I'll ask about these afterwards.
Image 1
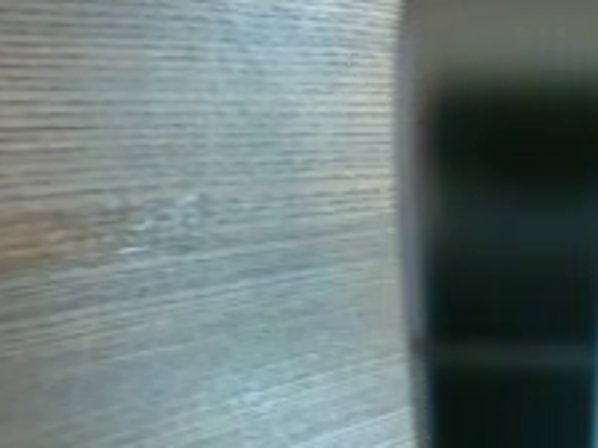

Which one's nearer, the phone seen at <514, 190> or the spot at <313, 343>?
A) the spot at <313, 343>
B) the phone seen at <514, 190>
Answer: B
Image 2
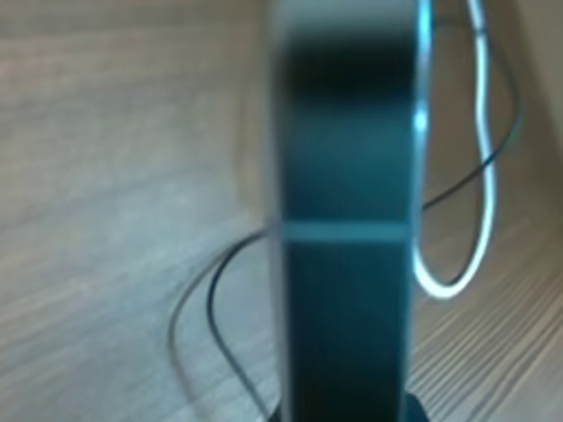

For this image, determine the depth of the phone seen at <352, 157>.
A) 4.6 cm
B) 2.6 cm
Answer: A
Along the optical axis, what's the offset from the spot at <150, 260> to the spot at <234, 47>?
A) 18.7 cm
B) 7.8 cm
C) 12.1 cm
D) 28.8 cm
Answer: B
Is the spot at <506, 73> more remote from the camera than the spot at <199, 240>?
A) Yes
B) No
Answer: A
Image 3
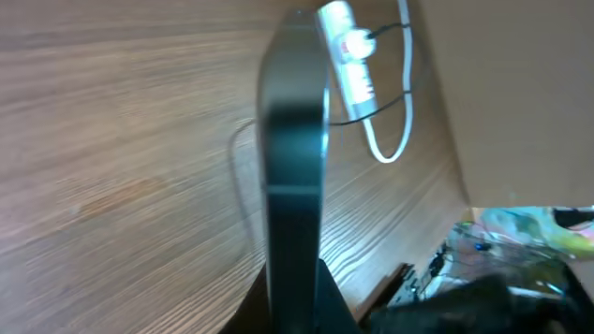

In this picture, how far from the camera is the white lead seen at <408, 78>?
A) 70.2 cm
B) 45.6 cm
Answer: A
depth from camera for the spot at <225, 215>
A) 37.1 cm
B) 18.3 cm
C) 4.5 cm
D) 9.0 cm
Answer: A
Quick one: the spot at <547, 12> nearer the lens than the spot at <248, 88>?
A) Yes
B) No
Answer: B
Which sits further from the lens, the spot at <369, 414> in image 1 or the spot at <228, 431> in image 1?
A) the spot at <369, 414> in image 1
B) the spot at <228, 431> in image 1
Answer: A
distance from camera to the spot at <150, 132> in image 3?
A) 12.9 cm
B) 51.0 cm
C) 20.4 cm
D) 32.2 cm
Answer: D
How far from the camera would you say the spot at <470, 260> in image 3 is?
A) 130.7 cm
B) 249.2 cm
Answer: B
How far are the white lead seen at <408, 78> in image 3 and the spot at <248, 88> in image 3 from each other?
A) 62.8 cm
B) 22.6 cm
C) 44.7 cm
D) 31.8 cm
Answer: C
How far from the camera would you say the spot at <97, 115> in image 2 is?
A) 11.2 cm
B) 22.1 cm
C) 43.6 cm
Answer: C
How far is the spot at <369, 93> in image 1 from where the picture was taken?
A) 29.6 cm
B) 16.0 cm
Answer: A
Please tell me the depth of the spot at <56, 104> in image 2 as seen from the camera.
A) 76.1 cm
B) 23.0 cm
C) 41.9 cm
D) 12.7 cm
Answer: C
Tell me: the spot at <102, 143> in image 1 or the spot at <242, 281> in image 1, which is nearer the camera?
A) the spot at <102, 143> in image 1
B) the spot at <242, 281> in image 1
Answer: A
